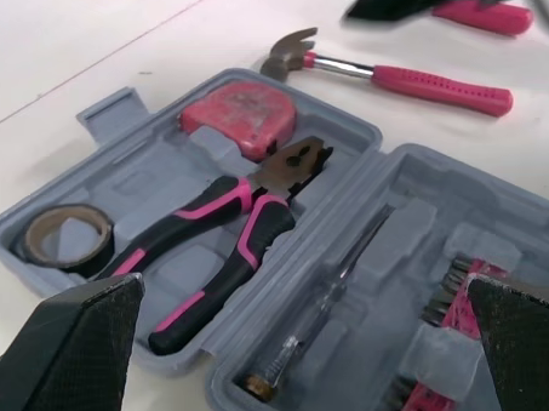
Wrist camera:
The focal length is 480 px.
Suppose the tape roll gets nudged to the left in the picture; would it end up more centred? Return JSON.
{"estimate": "no"}
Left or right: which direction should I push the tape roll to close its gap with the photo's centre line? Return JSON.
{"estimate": "right"}
